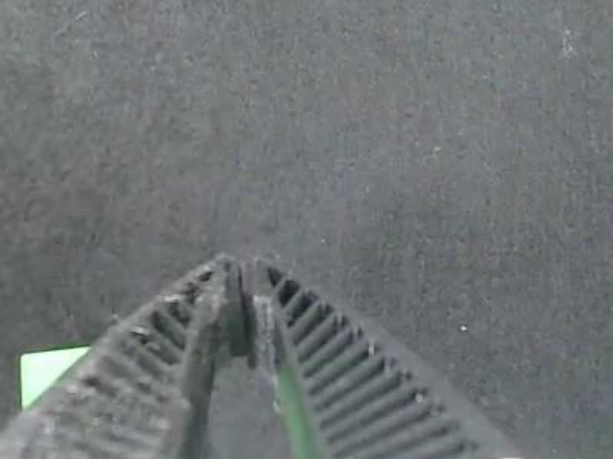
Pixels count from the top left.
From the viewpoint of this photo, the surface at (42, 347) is 16.8 centimetres away.
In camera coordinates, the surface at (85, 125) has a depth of 17.4 centimetres.
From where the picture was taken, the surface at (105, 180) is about 17.3 centimetres away.
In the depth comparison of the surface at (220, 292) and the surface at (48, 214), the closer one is the surface at (220, 292).
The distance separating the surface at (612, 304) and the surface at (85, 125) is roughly 14.3 centimetres.
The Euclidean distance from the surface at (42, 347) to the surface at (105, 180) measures 4.3 centimetres.
